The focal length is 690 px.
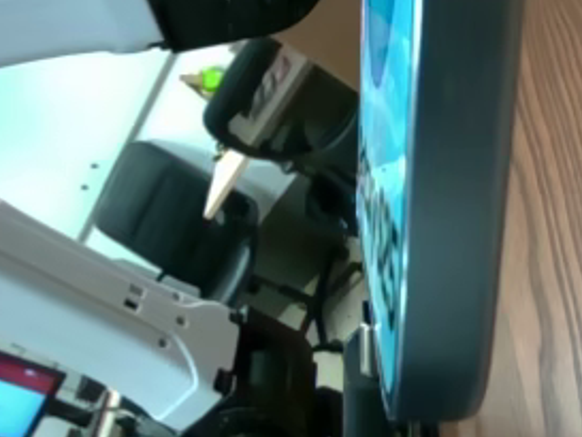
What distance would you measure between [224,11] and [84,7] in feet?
0.16

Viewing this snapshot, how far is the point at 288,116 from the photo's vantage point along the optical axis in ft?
6.25

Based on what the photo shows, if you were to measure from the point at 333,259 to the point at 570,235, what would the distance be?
85.41 inches

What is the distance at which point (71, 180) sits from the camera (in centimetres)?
277.4

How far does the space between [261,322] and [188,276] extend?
2135 millimetres

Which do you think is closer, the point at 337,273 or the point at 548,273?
the point at 548,273

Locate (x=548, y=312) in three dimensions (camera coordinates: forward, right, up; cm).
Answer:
(41.4, 16.1, -5.8)

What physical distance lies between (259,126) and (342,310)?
0.88 m

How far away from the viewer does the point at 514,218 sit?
491 millimetres

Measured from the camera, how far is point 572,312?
393 millimetres

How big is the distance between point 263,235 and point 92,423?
111.5 centimetres

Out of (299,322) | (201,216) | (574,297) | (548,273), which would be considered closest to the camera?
(574,297)

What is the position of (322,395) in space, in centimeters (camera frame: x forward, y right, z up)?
(44.9, 2.2, -11.5)

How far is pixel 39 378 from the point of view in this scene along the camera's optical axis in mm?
1535

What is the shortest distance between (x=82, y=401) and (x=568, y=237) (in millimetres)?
1483

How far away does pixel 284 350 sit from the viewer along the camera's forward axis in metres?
0.43

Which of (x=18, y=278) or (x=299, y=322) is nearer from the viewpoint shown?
(x=18, y=278)

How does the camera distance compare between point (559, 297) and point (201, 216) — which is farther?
point (201, 216)

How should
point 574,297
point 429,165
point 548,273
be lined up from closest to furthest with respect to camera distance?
point 429,165
point 574,297
point 548,273

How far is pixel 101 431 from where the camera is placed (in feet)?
5.18

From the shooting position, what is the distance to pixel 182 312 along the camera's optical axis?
1.316ft

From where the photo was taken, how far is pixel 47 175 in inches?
109.01

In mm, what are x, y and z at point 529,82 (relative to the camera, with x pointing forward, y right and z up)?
(555, 198, 113)
